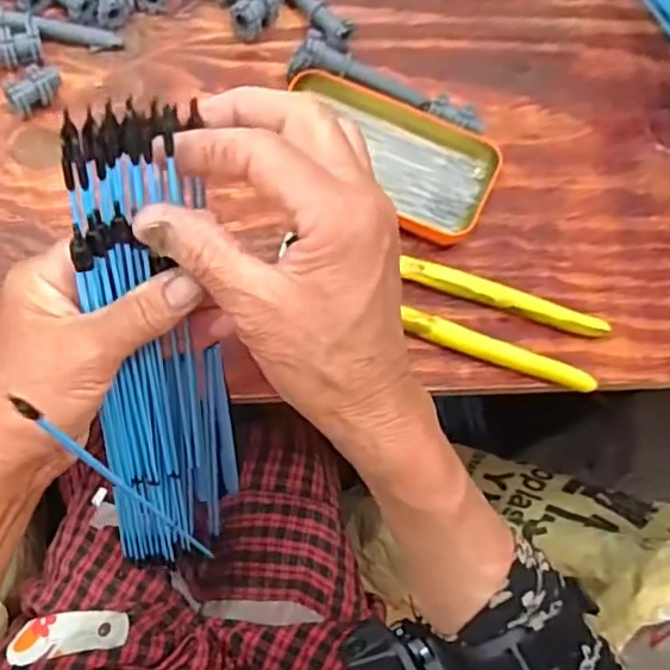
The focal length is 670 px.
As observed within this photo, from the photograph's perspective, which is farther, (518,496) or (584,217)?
(518,496)

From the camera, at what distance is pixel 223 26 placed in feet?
1.734

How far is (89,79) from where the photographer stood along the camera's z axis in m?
0.490

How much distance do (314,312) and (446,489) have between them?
9.3 centimetres

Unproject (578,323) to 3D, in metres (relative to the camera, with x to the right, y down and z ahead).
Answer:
(0.141, 0.000, 0.469)

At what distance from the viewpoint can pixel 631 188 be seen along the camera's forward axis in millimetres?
536

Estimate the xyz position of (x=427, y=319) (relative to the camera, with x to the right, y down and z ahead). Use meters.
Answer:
(0.050, -0.004, 0.445)

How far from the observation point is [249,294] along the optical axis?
0.266 metres

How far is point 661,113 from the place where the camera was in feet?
1.874

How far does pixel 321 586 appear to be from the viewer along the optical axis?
1.885 ft

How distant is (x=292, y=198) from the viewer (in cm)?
26.5

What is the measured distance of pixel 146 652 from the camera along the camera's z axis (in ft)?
1.628

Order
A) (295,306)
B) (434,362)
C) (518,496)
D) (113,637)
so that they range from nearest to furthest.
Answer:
(295,306)
(434,362)
(113,637)
(518,496)

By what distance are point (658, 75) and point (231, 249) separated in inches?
16.75

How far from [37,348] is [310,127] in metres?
0.140

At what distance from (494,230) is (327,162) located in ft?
0.761

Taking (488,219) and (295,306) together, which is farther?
(488,219)

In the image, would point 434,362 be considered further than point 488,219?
No

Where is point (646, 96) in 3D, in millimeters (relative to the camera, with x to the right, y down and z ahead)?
(202, -153, 573)

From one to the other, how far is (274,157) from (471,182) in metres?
0.264

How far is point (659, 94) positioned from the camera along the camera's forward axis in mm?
576

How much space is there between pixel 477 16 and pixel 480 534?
0.419 metres

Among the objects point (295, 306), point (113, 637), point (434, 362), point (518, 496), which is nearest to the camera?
point (295, 306)
